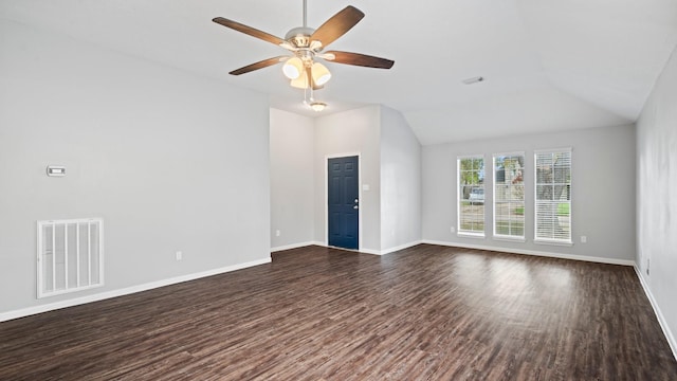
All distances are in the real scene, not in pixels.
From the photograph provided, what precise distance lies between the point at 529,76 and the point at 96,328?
6.13 meters

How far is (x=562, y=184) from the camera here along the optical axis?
6176 mm

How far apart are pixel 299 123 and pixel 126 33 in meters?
4.13

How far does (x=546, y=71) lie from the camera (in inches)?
175

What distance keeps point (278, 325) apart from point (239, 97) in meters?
3.71

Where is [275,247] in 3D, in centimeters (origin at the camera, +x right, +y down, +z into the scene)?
(-134, 121, 695)

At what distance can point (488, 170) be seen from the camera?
704 cm

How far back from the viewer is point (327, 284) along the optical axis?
14.8 ft

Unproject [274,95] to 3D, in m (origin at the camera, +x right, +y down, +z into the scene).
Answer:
(-1.15, -1.70, 5.83)

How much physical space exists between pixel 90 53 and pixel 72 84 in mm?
431

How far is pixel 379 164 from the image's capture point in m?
6.47

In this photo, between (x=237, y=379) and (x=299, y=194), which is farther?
(x=299, y=194)

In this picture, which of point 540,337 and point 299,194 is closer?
point 540,337

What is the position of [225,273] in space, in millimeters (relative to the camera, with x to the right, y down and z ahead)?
(-1754, 1293, 5062)

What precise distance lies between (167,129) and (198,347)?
9.95 ft

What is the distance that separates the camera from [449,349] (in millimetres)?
2688

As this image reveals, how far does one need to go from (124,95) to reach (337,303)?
12.1 ft

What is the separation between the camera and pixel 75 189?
3.73 meters

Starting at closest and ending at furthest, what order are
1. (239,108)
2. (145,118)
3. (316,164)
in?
(145,118) → (239,108) → (316,164)

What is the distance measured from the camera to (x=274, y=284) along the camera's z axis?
4.53 meters

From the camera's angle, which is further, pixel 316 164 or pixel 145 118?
pixel 316 164

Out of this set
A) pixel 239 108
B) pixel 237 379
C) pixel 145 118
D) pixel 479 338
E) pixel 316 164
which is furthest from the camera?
pixel 316 164

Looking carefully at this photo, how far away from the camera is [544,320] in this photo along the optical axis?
329cm
